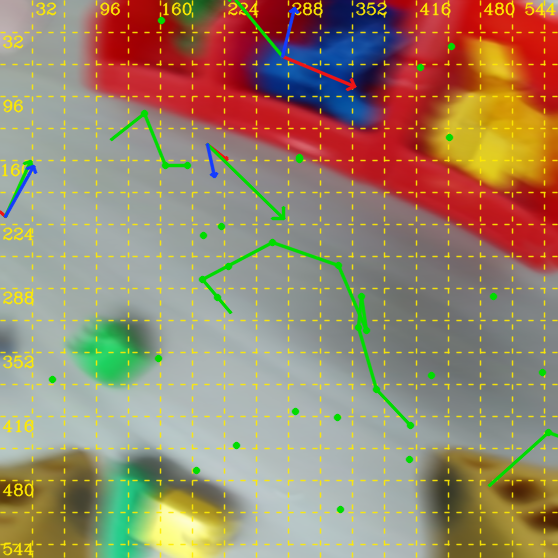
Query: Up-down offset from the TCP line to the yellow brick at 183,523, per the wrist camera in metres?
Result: down 0.129 metres
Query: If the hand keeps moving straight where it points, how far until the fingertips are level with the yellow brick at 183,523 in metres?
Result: 0.051 metres
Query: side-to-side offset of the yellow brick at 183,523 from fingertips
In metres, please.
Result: left 0.050 metres
